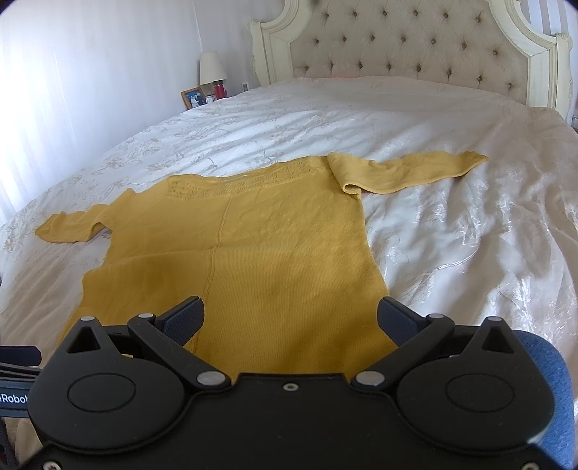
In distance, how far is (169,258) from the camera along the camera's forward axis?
1.001 feet

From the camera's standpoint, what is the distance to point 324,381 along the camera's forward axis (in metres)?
0.057

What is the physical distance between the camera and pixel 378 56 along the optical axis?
1072 millimetres

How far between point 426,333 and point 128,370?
0.289ft

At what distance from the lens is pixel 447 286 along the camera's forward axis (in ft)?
0.807

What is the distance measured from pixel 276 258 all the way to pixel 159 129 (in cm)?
83.3

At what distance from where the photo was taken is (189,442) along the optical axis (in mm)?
36

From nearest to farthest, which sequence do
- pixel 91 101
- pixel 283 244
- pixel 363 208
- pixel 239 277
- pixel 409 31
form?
pixel 239 277
pixel 283 244
pixel 363 208
pixel 409 31
pixel 91 101

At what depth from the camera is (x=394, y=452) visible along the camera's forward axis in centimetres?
3.4

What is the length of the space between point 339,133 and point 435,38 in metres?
0.899

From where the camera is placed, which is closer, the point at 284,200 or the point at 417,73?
the point at 284,200

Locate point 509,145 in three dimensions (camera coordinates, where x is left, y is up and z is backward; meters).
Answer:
(-0.527, 0.223, -0.465)

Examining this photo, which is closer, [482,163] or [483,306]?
[483,306]

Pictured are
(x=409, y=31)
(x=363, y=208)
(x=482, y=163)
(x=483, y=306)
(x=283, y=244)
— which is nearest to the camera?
(x=483, y=306)

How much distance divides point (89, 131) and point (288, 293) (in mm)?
1596

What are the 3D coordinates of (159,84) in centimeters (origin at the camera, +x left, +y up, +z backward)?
(88.7, 101.8, -142.0)

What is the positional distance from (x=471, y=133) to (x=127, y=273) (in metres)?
0.789

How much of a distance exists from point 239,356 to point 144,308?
12.9 cm

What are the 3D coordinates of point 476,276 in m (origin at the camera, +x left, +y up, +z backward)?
(-0.202, -0.044, -0.244)

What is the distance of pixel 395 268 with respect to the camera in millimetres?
279

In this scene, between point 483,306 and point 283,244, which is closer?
point 483,306

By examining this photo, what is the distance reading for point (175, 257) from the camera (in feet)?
1.004

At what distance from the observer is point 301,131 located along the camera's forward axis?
63.3 centimetres
